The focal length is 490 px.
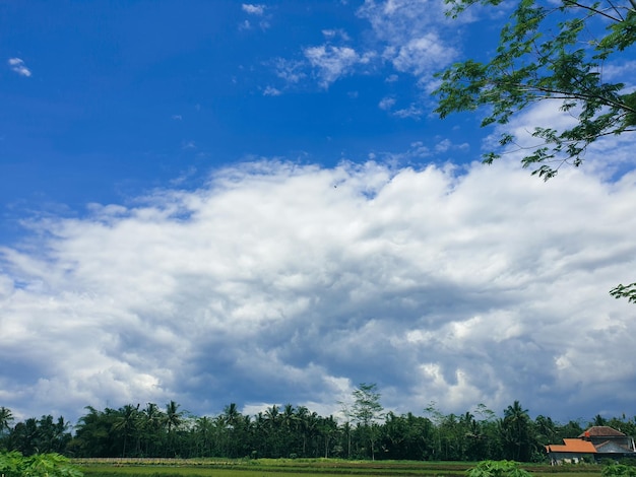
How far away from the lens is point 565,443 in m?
76.5

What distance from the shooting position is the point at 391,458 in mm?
77062

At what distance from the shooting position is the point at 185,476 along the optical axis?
125ft

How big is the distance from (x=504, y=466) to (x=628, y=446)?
86.3 m

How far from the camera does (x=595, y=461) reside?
71.9m

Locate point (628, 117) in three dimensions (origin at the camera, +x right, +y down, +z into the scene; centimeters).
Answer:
(527, -206, 826)

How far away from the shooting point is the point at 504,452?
249 feet

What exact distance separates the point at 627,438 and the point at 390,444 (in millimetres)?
36761

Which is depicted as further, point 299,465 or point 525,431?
point 525,431

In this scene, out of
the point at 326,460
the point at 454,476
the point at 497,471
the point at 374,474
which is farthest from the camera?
the point at 326,460

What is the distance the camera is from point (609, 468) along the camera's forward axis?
15.1 m

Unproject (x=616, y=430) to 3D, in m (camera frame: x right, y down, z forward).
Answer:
(48.12, 31.07, 78.50)

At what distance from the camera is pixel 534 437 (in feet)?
250

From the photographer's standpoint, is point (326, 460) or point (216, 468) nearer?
point (216, 468)

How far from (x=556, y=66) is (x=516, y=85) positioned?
0.68 metres

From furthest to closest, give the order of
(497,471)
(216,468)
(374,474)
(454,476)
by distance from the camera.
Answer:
(216,468)
(374,474)
(454,476)
(497,471)

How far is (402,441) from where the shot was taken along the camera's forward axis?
76250mm

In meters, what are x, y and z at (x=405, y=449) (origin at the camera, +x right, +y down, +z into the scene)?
(13.79, 33.07, 76.31)

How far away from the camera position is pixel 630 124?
328 inches

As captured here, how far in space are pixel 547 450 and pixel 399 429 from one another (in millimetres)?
22919

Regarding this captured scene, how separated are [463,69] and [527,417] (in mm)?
81095

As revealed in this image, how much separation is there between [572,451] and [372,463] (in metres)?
31.8

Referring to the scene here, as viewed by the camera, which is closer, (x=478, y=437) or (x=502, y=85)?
(x=502, y=85)
